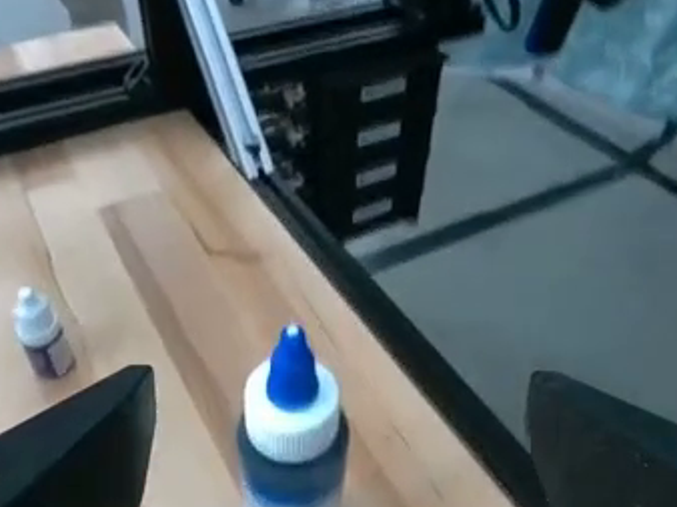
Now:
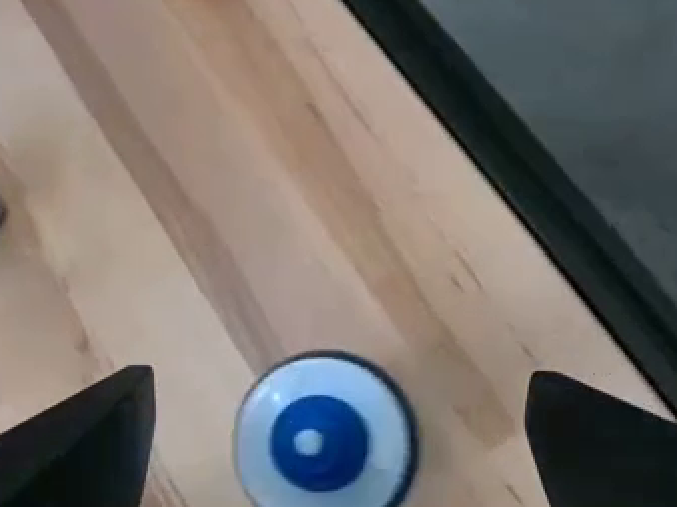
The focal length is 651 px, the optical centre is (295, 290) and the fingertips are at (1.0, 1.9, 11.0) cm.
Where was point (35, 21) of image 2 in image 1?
[122, 261]
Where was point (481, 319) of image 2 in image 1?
[406, 465]
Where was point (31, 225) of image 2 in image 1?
[91, 372]
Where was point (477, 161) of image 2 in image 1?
[410, 371]
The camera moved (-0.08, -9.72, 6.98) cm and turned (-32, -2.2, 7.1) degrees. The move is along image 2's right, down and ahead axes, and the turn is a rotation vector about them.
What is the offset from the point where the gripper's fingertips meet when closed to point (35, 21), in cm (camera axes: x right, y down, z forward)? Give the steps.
Match in image 1: (122, 261)
Lens distortion: small
With the camera's turn undone = (122, 261) rotated by (32, 2.2, -7.1) degrees = (89, -127)
Shift in y = -127 - 21 = -148 px
Pixels from centre = -127 - 290 = -417 px
Depth = (focal length * move down - pixels from centre * move ahead) / shift = (651 * (-9.72) - (-417) * 6.98) / (-148) = (-6327.72 - (-2910.66)) / (-148) = -3417.06 / (-148) = 23.1 cm
Right of the camera = (x - centre x) * depth / focal length = (35 - 295) * 23.1 / 651 = -9.2 cm
Down from the camera = (y - centre y) * depth / focal length = (21 - 290) * 23.1 / 651 = -9.5 cm
From the fingertips = (right, down, depth) - fingertips = (-9.2, -9.5, 23.1) - (1.0, 1.9, 11.0) = (-10.2, -11.4, 12.1) cm
Between the fingers? no
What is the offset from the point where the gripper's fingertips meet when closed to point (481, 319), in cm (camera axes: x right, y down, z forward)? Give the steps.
Match in image 1: (406, 465)
Lens distortion: small
With the camera's turn undone = (406, 465) rotated by (32, 2.2, -7.1) degrees = (432, 75)
Shift in y = 75 - 319 = -244 px
Pixels from centre = 75 - 290 = -215 px
Depth = (focal length * move down - pixels from centre * move ahead) / shift = (651 * (-9.72) - (-215) * 6.98) / (-244) = (-6327.72 - (-1500.7)) / (-244) = -4827.02 / (-244) = 19.8 cm
Right of the camera = (x - centre x) * depth / focal length = (481 - 295) * 19.8 / 651 = 5.7 cm
Down from the camera = (y - centre y) * depth / focal length = (319 - 290) * 19.8 / 651 = 0.9 cm
From the fingertips = (right, down, depth) - fingertips = (5.7, 0.9, 19.8) - (1.0, 1.9, 11.0) = (4.7, -1.0, 8.8) cm
Between the fingers? no
